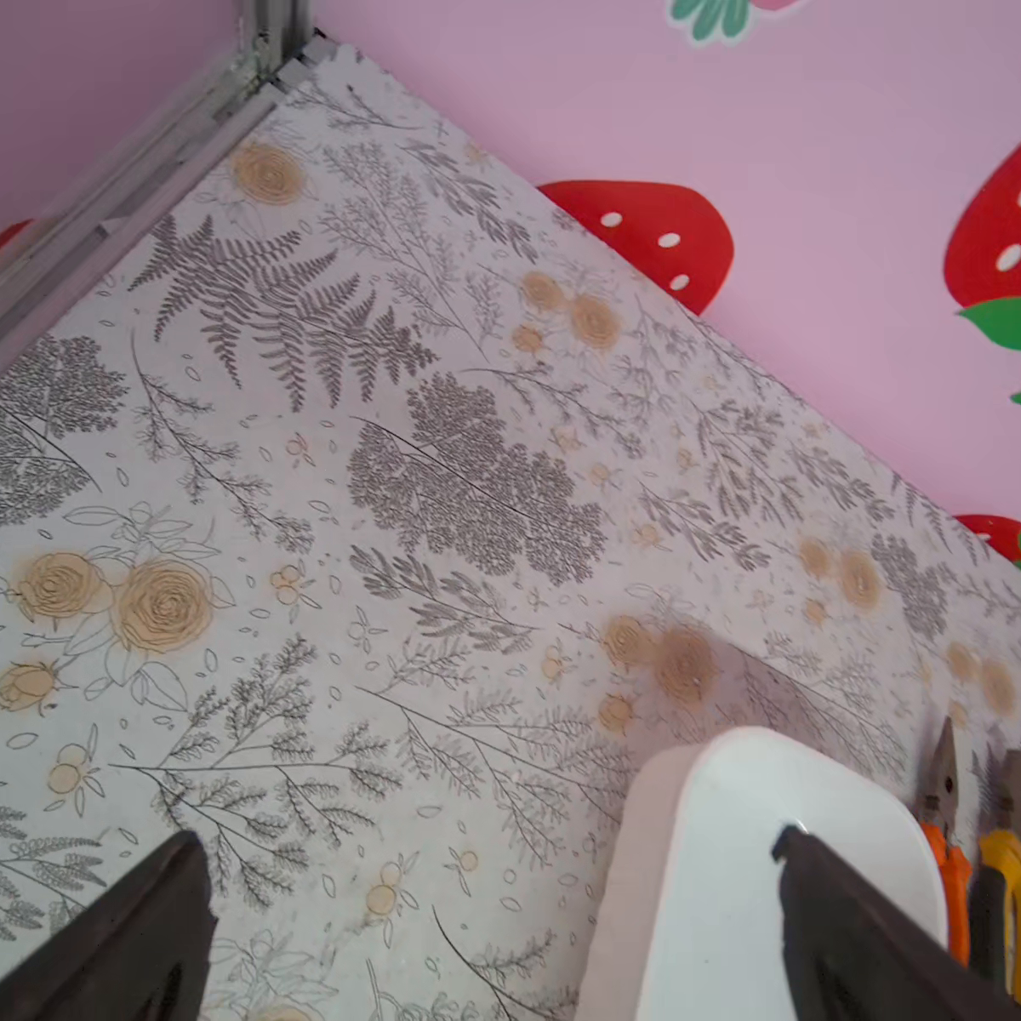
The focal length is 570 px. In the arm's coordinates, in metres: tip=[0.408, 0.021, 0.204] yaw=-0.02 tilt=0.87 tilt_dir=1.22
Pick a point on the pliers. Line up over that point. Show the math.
Pliers: pixel (935, 802)
Where the gripper would land: (365, 784)
Gap right in the image ≈ 0.346 m
Gap up in the image ≈ -0.018 m
Image right, in the arm's axes = (cos(yaw), sin(yaw)) = (cos(-0.02), sin(-0.02)) = (1.000, -0.020)
Image up, in the arm's axes = (-sin(yaw), cos(yaw)) = (0.020, 1.000)
Move = gap right × image right + gap up × image up = 0.346 × (1.000, -0.020) + (-0.018) × (0.020, 1.000) = (0.346, -0.025) m
New position = tip + move = (0.408, 0.021) + (0.346, -0.025) = (0.754, -0.004) m
Length of the move = √(0.346² + (-0.025)²) = 0.347 m
Lined up before moving (within 0.02 m)? 0.347 ≥ 0.02, so no
